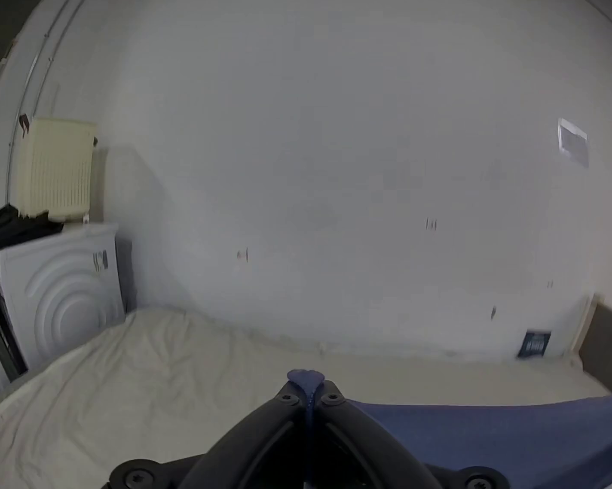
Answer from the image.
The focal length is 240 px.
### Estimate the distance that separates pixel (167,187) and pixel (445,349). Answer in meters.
1.305

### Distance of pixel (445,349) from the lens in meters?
0.784

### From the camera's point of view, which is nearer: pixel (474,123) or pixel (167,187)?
pixel (474,123)

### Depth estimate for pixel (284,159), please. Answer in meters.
0.812

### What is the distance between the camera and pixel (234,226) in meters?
0.883

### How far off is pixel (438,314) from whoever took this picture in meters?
0.776

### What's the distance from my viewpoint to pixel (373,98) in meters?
0.724

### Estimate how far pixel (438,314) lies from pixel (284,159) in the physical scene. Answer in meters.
0.769

